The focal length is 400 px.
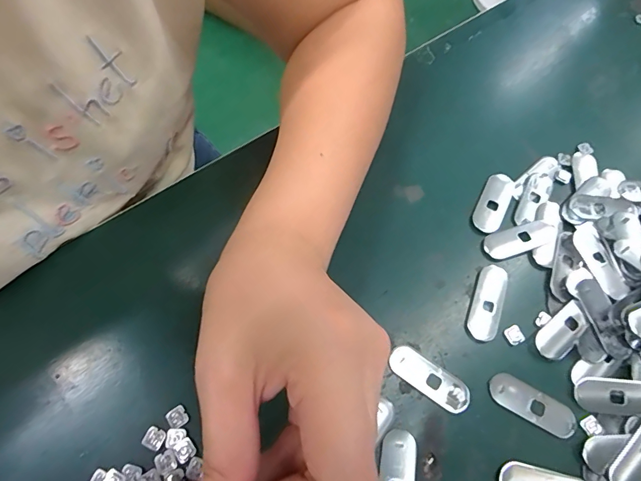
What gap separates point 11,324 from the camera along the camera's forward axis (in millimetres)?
269

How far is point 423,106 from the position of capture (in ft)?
1.07

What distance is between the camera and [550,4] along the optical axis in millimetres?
378

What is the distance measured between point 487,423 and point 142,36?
28.0 centimetres

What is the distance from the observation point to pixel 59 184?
0.23 metres

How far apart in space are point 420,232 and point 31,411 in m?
0.31

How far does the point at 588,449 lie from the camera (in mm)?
223

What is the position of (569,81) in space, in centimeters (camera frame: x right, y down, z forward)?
(21.4, -13.6, 34.5)

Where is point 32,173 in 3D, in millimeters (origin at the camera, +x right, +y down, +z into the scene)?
(-156, -36, 218)

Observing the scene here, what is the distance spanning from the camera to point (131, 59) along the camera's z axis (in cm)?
21.0

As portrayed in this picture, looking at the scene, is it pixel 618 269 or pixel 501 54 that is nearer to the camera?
pixel 618 269

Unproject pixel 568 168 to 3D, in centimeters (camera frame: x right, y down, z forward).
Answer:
(18.6, -5.4, 30.1)

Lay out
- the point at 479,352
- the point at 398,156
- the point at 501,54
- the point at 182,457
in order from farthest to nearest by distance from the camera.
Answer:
the point at 501,54, the point at 398,156, the point at 479,352, the point at 182,457

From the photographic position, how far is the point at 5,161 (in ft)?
0.67

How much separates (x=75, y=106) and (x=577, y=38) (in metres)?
0.41

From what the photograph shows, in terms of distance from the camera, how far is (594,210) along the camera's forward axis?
283 mm

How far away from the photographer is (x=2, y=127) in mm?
196

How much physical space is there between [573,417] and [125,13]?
0.32m

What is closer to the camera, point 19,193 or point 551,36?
point 19,193

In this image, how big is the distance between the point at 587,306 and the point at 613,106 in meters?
0.19

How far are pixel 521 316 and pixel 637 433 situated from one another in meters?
0.08

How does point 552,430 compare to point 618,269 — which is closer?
point 552,430

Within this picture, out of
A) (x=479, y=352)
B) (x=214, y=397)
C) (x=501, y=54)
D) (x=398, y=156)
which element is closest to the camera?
(x=214, y=397)
